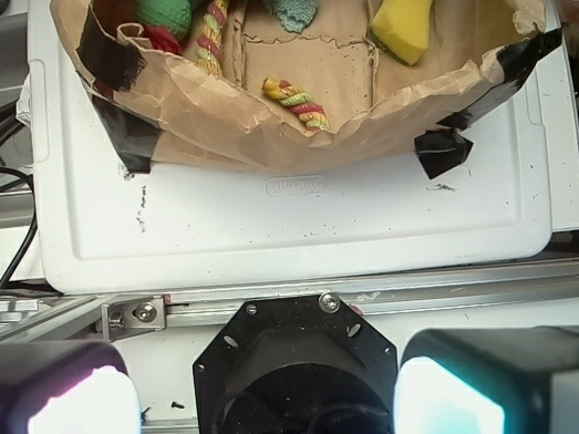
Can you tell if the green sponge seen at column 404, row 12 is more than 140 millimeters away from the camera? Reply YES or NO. YES.
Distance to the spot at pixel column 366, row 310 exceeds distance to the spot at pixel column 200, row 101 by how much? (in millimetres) 139 millimeters.
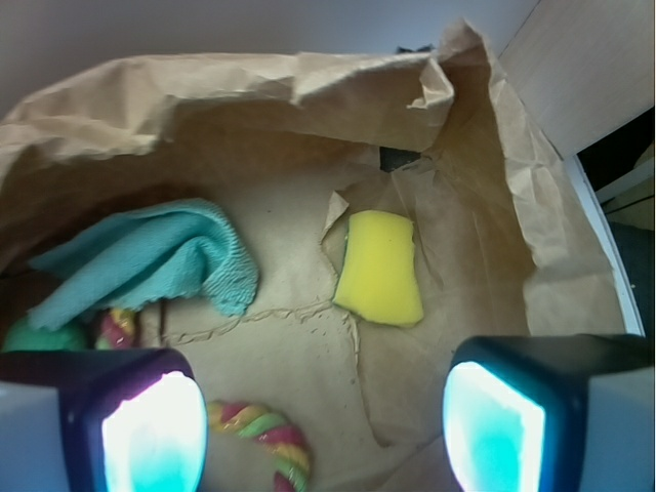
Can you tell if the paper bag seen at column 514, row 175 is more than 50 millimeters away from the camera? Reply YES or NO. YES.
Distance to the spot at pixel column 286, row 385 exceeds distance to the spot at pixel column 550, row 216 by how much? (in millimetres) 112 millimeters.
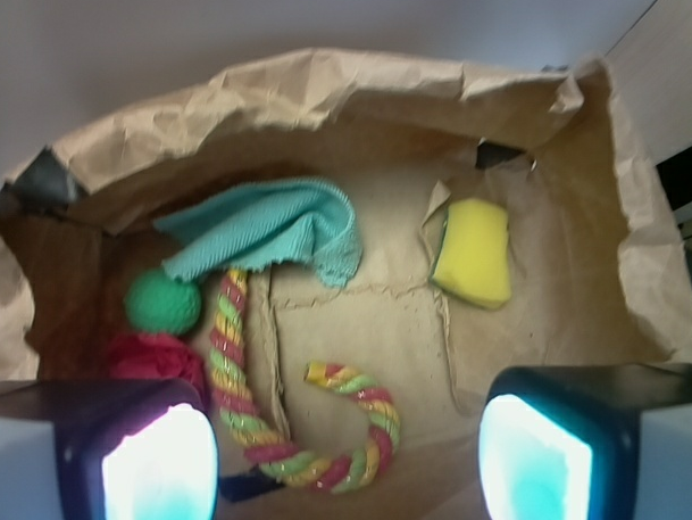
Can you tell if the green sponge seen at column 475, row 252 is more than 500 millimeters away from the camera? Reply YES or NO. NO.
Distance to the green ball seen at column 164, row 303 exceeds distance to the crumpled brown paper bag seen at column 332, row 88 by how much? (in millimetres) 53 millimeters.
